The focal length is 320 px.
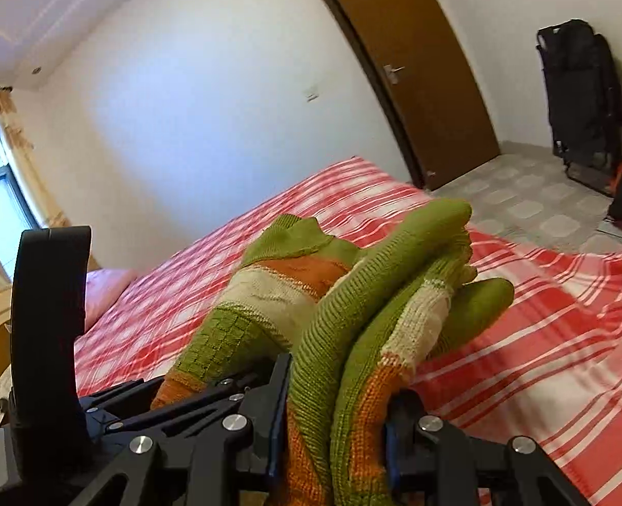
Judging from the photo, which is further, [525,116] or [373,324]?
[525,116]

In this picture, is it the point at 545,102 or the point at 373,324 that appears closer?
the point at 373,324

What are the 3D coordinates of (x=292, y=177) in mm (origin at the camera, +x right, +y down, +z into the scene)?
(-142, -570, 2342)

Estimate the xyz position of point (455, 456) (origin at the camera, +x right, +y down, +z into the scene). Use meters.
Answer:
(0.033, 0.047, 0.057)

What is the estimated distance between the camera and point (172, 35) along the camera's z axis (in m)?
1.847

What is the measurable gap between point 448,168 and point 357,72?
3.341ft

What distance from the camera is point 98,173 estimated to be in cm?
214.0

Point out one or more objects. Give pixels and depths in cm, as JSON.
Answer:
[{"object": "sweater", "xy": [367, 317], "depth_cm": 9.9}]

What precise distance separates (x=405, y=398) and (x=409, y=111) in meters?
2.375

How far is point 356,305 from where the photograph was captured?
0.100m

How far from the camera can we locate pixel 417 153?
2.195 meters

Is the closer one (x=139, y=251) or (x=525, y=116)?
(x=525, y=116)

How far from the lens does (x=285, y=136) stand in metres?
2.238

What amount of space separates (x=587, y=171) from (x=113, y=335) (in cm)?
238.8

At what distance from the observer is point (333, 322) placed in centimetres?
9.9

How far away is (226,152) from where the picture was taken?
2.244 m

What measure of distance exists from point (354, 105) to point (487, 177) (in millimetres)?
1122

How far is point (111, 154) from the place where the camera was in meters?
2.112
